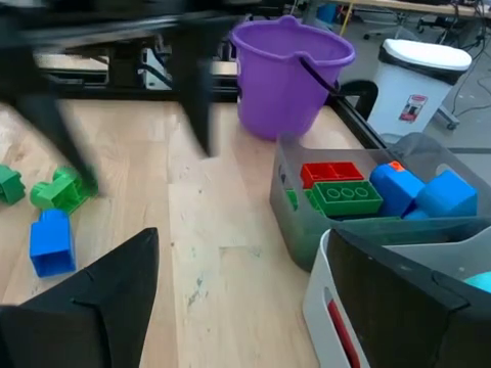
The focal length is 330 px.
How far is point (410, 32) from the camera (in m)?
3.618
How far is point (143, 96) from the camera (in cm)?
53.8
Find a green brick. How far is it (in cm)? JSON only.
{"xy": [2, 178], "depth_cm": 33.3}
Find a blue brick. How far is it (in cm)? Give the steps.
Location: (50, 239)
Endpoints: (46, 211), (55, 274)
Apparent span = √((55 - 46)² + (274 - 211)²) = 64 px
True span ≈ 5.8 cm
Distance = focal length · true span / apparent span = 330 · 5.8 / 64 = 29.9 cm
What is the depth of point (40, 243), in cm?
27.5
